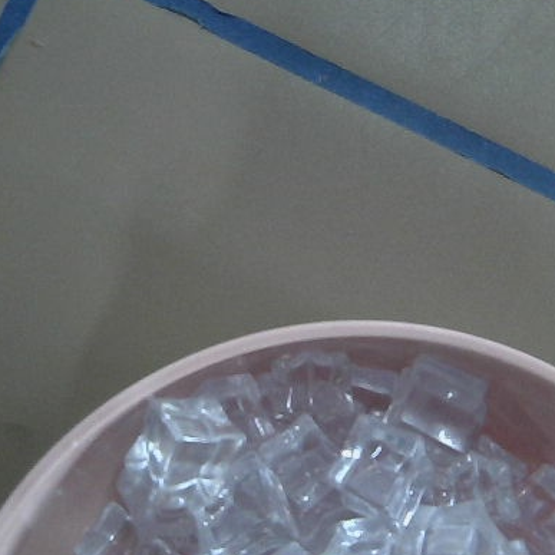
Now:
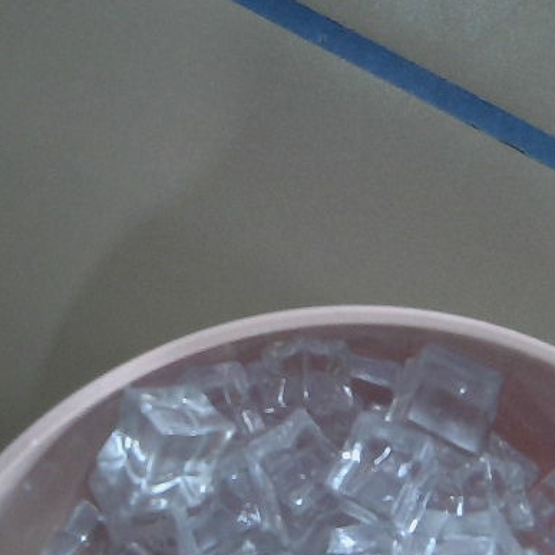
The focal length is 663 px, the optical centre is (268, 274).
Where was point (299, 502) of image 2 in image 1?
[305, 499]
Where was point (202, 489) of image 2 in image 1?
[217, 490]
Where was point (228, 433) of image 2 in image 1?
[240, 441]
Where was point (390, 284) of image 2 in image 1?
[389, 301]
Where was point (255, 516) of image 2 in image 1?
[266, 513]
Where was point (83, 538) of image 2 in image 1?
[112, 537]
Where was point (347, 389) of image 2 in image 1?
[349, 396]
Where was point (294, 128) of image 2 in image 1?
[298, 160]
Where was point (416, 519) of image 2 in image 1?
[410, 513]
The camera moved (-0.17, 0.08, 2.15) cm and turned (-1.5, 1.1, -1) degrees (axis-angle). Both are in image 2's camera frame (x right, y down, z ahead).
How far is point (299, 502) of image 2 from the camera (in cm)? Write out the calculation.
In image 1: (305, 499)
Lens distortion: small
Without the rotation = (305, 499) rotated by (1.5, -1.1, 1) degrees = (288, 480)
Parallax in y = 480 - 502 = -22 px
Pixels from centre = 480 - 274 = 206 px
Depth = (focal length * move down - pixels from centre * move ahead) / parallax = (663 * 0.08 - 206 * 2.15) / (-22) = (53.04 - 442.9) / (-22) = -389.86 / (-22) = 17.7 cm
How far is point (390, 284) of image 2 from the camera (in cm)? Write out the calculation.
In image 1: (389, 301)
Lens distortion: small
Without the rotation = (389, 301) rotated by (1.5, -1.1, 1) degrees = (375, 286)
Parallax in x = 375 - 390 = -15 px
Pixels from centre = 375 - 268 = 107 px
Depth = (focal length * move right - pixels from centre * move ahead) / parallax = (663 * (-0.17) - 107 * 2.15) / (-15) = (-112.71 - 230.05) / (-15) = -342.76 / (-15) = 22.9 cm
